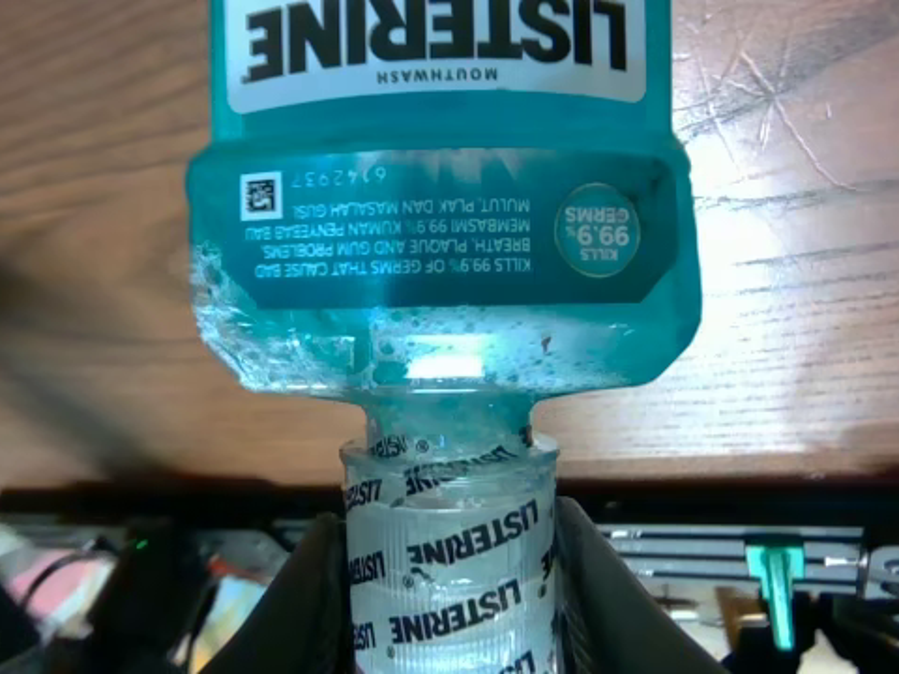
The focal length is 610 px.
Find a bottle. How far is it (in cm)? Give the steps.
Position in the image: (446, 255)
Endpoints: (203, 337), (692, 337)
Apparent size = 692 − 203 = 489 px
Actual size ≈ 5.8 cm
Depth = focal length × actual size ÷ apparent size = 610 × 5.8 ÷ 489 = 7.2 cm
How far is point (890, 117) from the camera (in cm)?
14.9
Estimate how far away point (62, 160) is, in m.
0.222
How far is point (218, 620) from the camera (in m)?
0.402
